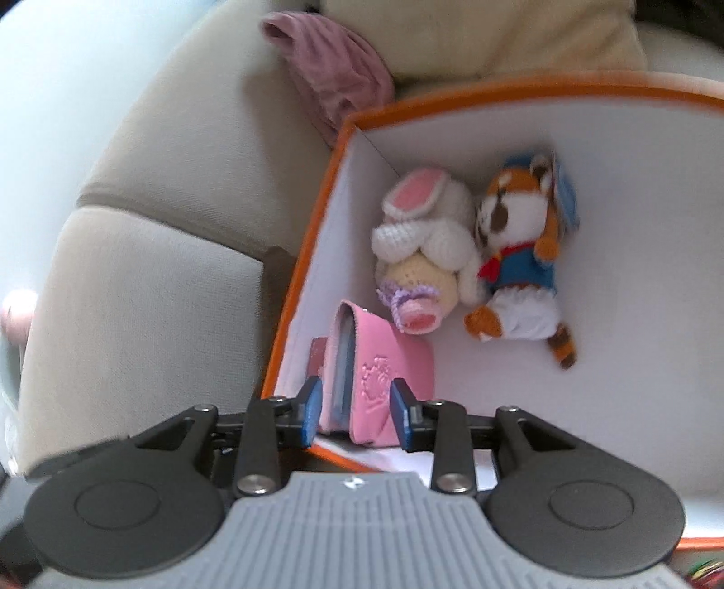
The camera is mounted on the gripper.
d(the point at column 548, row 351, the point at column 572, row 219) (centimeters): 9
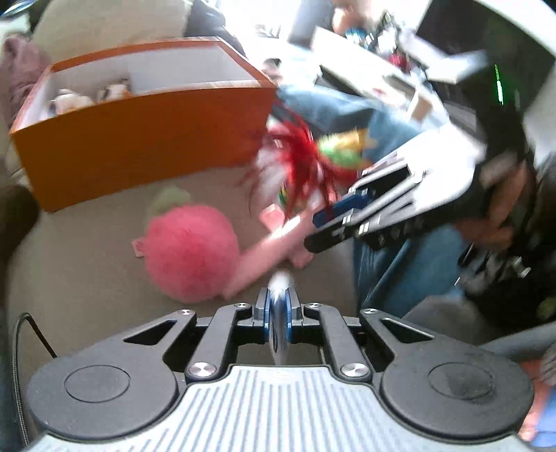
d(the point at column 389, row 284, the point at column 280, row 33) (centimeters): 343
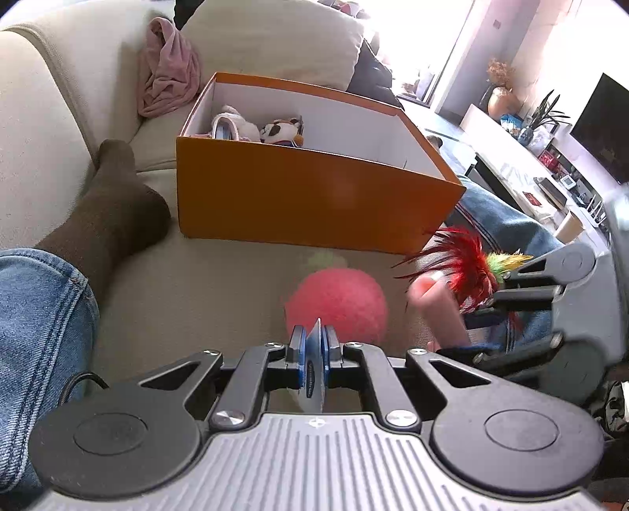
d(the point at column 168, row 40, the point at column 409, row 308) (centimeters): 59
